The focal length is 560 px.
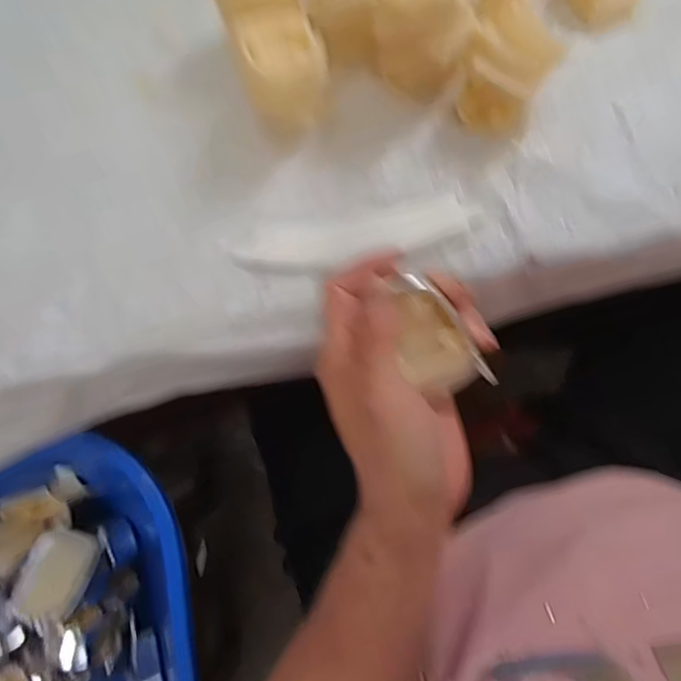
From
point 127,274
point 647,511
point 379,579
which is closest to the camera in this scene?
point 379,579

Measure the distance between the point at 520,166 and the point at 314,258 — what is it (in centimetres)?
16.4

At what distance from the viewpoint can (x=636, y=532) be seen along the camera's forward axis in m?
0.325

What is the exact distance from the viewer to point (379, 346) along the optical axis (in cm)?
24.8

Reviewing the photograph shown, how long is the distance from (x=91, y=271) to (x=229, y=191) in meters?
0.108

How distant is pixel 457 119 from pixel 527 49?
6.9cm

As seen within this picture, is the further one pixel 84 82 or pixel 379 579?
pixel 84 82

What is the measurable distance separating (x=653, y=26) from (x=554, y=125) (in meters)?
0.135

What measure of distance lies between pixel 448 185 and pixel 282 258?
0.423ft

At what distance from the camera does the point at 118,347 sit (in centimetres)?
37.5

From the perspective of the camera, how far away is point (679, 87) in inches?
15.60

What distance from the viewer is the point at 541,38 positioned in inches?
13.75

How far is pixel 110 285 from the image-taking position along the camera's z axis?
14.95 inches

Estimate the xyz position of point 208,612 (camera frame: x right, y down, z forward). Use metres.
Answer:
(-0.209, 0.419, 1.002)

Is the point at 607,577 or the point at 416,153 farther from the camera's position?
the point at 416,153

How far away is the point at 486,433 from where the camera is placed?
54.4 centimetres

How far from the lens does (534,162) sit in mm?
386

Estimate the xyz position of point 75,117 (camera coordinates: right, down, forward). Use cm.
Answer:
(-20.2, -17.1, 40.5)

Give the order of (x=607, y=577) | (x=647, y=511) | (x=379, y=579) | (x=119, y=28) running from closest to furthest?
1. (x=379, y=579)
2. (x=607, y=577)
3. (x=647, y=511)
4. (x=119, y=28)

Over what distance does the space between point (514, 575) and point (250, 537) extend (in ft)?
2.581

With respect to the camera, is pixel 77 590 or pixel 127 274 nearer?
pixel 127 274

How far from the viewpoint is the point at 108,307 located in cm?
37.6

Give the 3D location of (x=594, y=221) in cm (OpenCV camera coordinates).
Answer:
(17.9, -8.6, 38.0)
